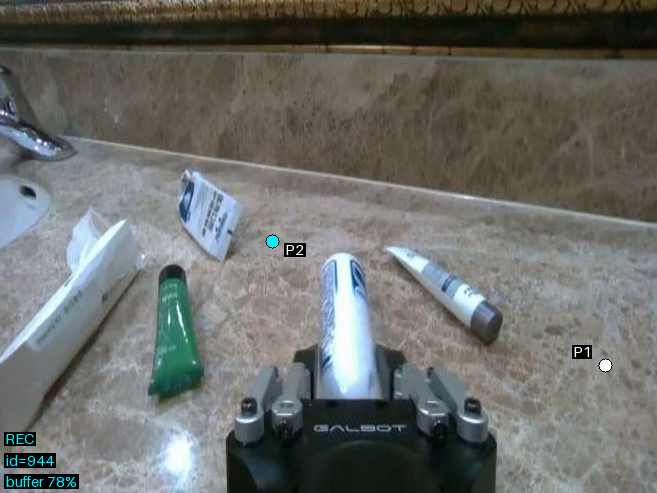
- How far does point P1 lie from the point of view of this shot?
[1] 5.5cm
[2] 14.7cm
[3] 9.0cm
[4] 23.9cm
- 4
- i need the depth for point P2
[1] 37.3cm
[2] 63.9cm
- 1
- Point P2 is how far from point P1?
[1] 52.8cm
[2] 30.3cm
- 2
